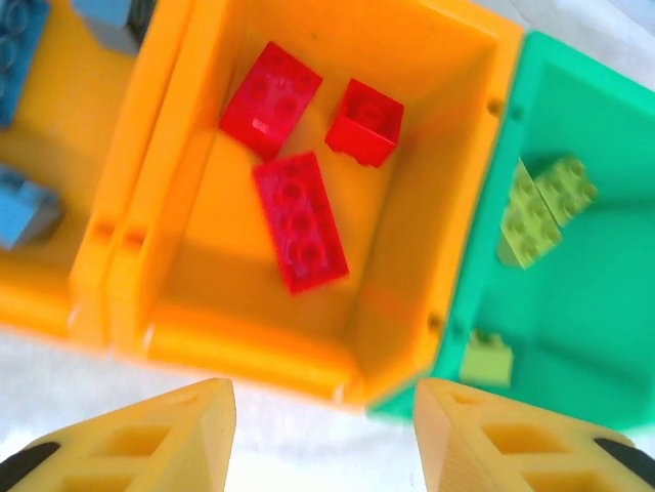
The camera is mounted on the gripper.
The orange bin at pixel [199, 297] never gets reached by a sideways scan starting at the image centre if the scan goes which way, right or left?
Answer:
right
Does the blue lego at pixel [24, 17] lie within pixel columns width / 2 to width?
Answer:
no
